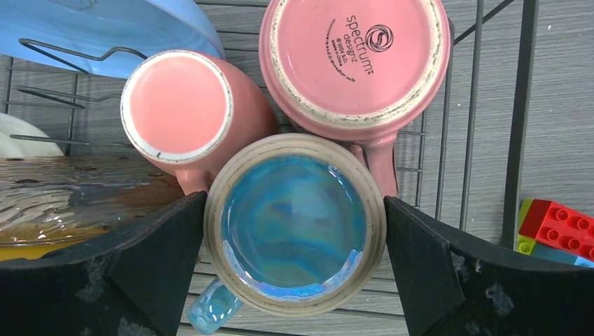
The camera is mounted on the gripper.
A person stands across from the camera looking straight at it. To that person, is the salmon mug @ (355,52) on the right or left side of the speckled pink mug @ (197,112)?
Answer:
left
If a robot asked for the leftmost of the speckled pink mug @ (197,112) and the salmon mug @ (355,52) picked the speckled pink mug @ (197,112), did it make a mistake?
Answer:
no
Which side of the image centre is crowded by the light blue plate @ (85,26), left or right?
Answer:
left
